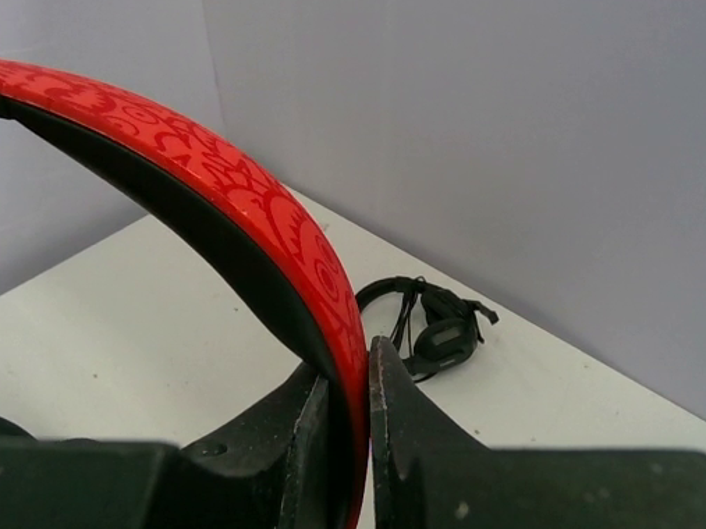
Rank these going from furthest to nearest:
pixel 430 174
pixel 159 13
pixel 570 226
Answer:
pixel 159 13 > pixel 430 174 > pixel 570 226

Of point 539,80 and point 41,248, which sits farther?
point 41,248

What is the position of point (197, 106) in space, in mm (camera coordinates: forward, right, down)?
(1049, -291, -296)

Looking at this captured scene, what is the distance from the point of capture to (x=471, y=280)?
89.7 cm

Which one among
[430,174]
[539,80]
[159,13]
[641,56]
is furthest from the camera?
[159,13]

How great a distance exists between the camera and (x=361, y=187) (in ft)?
3.165

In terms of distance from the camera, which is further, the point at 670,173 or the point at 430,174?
the point at 430,174

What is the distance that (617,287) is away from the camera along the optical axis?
0.711 metres

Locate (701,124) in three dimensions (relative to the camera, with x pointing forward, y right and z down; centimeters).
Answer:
(54.7, 36.0, -14.5)

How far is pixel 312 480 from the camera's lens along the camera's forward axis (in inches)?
3.63

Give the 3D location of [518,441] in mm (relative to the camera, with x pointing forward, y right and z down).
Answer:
(693, 217, 232)

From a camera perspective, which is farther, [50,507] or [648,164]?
[648,164]

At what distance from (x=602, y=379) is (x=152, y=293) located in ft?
2.308

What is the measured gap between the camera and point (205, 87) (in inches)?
41.07

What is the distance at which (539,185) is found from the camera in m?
0.717

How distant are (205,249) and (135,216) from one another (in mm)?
1029

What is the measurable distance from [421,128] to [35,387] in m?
0.653

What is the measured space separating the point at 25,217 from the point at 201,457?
969 millimetres

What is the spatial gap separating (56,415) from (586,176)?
2.460 feet

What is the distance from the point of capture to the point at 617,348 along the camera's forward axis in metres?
0.760

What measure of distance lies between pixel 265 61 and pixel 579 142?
55.2 cm

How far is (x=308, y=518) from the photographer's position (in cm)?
9.0

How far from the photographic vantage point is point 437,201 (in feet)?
2.817
